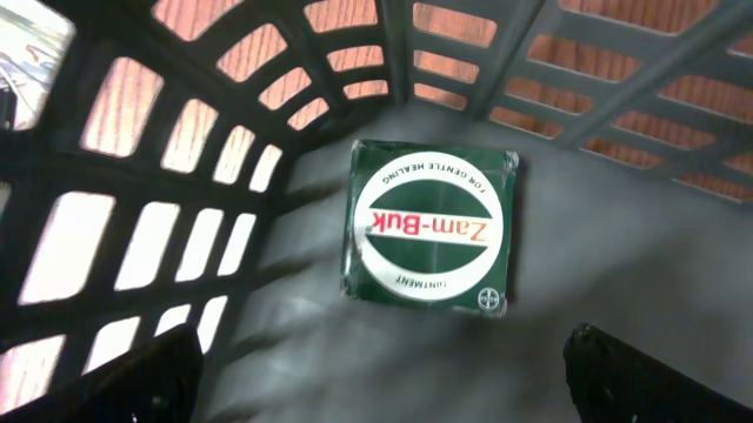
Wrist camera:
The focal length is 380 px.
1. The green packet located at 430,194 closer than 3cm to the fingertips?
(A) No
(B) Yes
(A)
